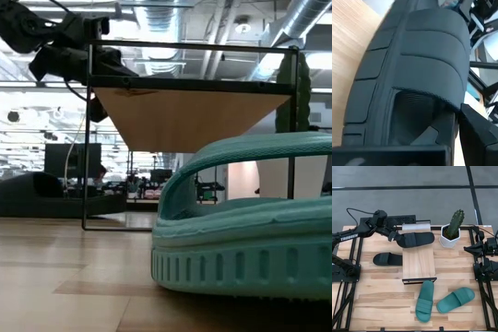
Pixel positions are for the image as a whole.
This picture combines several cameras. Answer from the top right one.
Relative to the strap located at [429, 47], the spot at [347, 0] is further back by 0.11 m.
The distance from the spot at [439, 36] to the spot at [364, 87] is 0.06 m.
In camera coordinates, the spot at [392, 95] has a depth of 0.10 m.
The distance from the camera to the spot at [475, 101] is 0.34 m.
Given the spot at [334, 133] and the spot at [364, 87], the farther one from the lens is the spot at [334, 133].
As far as I can tell, the spot at [404, 17] is 0.14 m from the camera.
